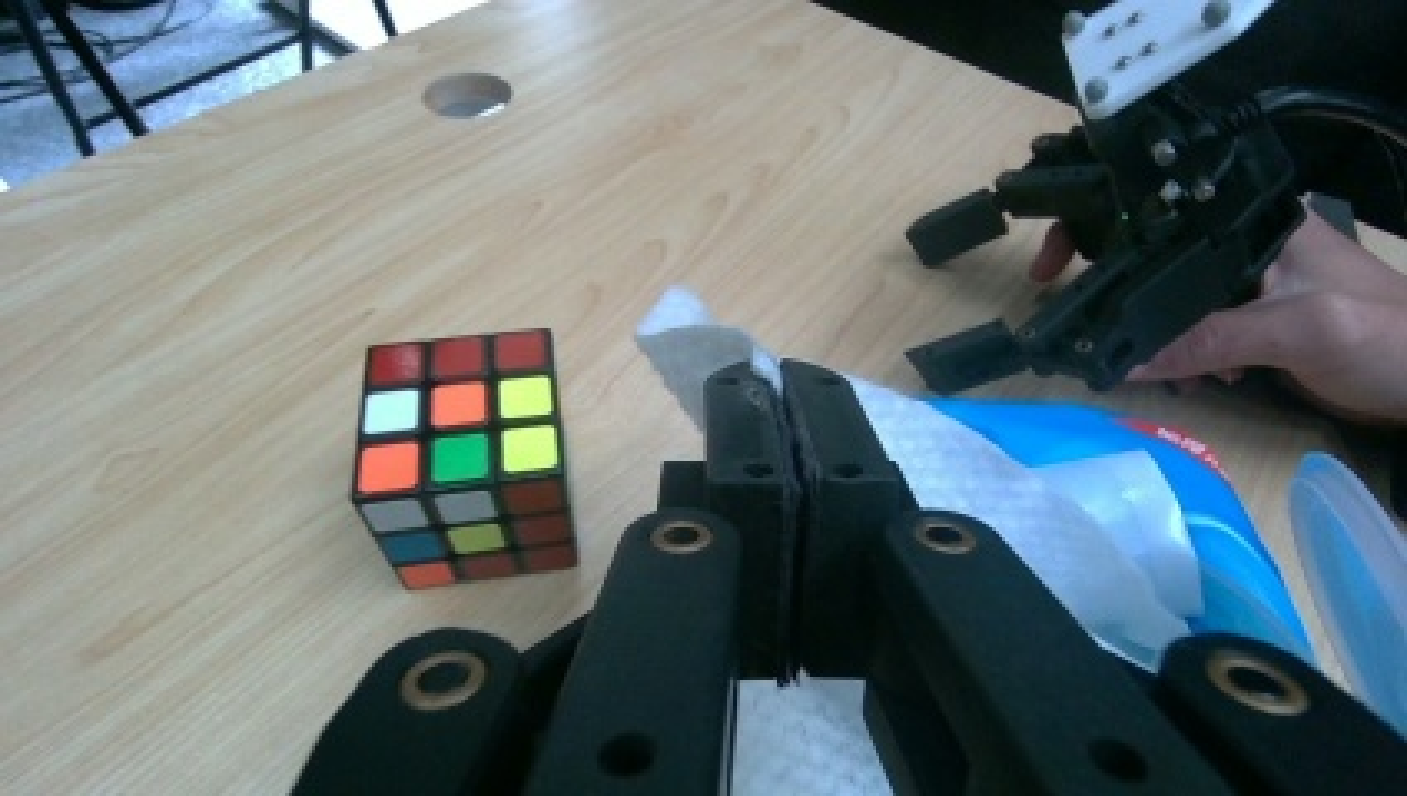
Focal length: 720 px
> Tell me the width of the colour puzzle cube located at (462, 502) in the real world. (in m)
roughly 0.054 meters
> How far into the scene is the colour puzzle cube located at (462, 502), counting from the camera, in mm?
195 millimeters.
